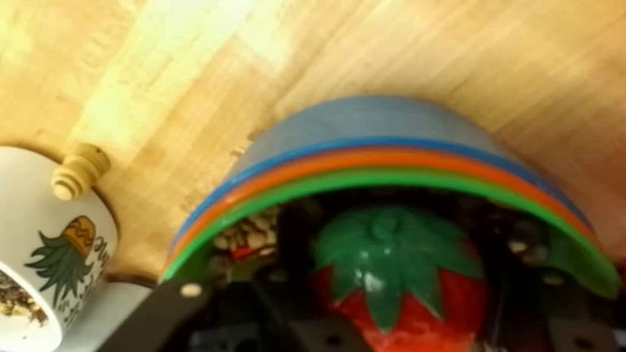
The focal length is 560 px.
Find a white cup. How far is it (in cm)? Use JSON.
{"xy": [1, 192], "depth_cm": 22.1}
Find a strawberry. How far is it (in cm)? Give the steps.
Pixel: (403, 322)
Edges: (341, 212), (471, 347)
Size in pixels = sqrt((471 - 341)^2 + (347 - 212)^2) = 187 px
Physical size: about 4.7 cm
Distance = focal length * physical size / size in pixels = 560 * 4.7 / 187 = 14.1 cm
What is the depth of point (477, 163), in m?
0.124
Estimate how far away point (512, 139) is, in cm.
17.0
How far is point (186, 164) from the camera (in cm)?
22.1
